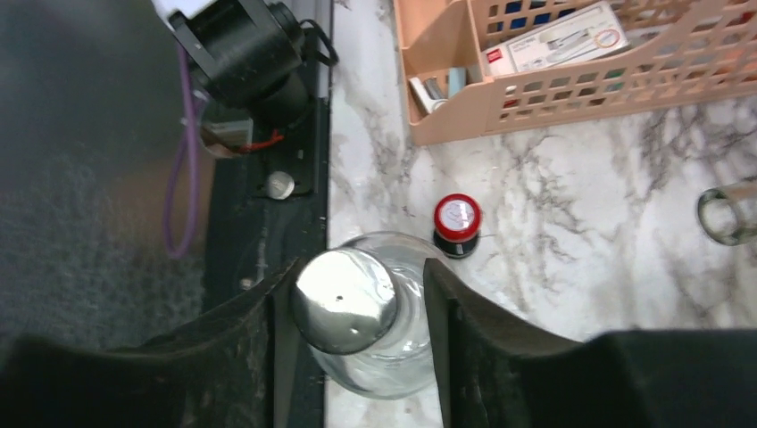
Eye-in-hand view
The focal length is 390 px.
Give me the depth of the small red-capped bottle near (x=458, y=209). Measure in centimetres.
27.9 cm
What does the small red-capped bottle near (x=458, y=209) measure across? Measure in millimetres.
32 mm
